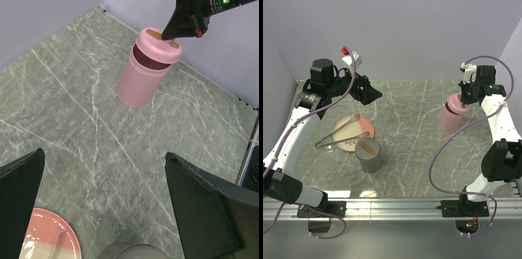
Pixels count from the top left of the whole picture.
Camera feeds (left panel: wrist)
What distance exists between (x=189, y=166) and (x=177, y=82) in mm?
639

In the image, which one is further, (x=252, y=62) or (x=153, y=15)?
(x=153, y=15)

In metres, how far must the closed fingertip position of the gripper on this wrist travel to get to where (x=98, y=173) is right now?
0.370

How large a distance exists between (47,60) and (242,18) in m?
0.583

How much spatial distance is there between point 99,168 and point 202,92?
1.461ft

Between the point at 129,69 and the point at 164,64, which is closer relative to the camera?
the point at 164,64

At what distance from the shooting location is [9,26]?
0.504 m

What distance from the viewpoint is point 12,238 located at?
10.0 cm

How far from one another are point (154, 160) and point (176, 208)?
437mm

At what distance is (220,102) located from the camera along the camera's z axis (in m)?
0.732

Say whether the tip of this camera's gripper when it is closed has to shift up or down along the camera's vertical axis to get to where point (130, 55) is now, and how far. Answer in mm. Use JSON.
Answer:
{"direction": "up", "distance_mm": 195}

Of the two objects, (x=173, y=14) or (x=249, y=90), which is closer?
(x=173, y=14)

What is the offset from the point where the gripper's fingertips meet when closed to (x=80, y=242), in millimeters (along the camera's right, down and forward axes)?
(-84, 214, 278)

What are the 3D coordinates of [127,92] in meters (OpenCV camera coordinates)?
(-0.006, -0.101, 0.580)

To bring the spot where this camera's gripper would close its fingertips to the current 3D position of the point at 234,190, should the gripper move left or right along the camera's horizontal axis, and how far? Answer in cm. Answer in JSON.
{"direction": "right", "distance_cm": 5.9}

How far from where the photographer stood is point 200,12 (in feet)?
1.258

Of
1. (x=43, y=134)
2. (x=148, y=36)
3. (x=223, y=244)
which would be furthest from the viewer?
(x=43, y=134)

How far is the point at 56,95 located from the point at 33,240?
35.6 centimetres

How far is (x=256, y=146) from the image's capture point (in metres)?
0.673

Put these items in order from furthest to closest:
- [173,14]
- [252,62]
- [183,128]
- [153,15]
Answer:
[153,15]
[252,62]
[183,128]
[173,14]

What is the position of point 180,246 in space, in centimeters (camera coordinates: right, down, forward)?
(11.6, 26.4, 48.1)

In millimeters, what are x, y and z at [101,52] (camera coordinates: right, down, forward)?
(-91, -251, 686)

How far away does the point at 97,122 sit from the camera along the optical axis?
564 mm

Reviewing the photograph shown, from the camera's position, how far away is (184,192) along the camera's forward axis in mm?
114

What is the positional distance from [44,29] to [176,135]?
1.662ft

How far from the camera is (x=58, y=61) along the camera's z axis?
619mm

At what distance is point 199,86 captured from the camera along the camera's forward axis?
29.10 inches
